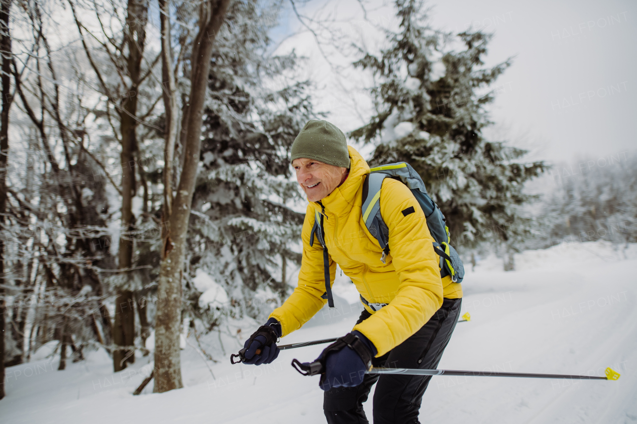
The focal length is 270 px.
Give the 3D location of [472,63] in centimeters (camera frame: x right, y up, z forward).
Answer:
(438, 424, 783)

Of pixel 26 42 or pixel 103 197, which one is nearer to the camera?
pixel 26 42

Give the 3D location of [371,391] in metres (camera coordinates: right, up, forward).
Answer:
(0.58, -1.95, 2.99)

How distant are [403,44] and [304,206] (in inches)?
220

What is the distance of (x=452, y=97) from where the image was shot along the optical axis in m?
7.50

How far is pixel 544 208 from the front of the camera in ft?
54.4

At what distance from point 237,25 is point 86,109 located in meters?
5.01

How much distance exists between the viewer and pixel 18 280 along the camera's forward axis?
6.48m

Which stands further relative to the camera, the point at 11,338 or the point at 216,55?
the point at 11,338

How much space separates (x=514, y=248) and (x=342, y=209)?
864 cm

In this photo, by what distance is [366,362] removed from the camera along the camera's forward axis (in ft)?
3.59

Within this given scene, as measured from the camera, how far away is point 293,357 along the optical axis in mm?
4613

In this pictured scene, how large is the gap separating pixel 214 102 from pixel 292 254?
14.1 ft

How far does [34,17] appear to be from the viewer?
3.89m

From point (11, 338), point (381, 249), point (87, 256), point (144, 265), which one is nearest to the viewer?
point (381, 249)

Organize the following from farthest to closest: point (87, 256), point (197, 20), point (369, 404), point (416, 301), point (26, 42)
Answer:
point (87, 256)
point (197, 20)
point (26, 42)
point (369, 404)
point (416, 301)

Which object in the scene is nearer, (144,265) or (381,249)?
(381,249)

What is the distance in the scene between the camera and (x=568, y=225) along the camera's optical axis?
18812mm

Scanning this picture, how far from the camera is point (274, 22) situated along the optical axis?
17.4ft

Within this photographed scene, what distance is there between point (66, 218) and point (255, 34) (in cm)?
713

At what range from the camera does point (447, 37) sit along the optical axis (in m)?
7.91

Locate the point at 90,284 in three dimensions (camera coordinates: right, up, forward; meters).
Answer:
(-6.69, -2.13, 8.05)

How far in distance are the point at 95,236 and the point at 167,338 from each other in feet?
10.8
